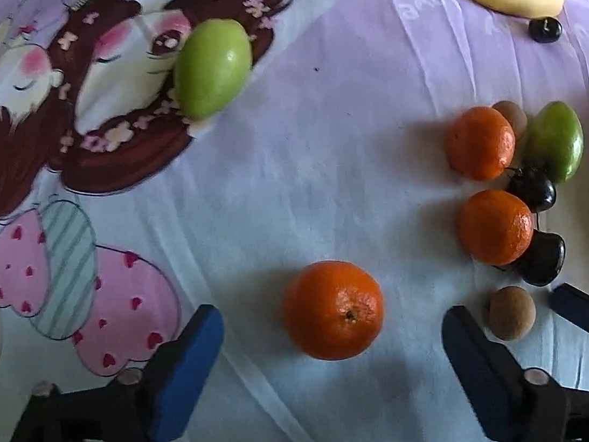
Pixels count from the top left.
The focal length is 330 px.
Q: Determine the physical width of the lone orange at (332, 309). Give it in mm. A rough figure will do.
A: 39 millimeters
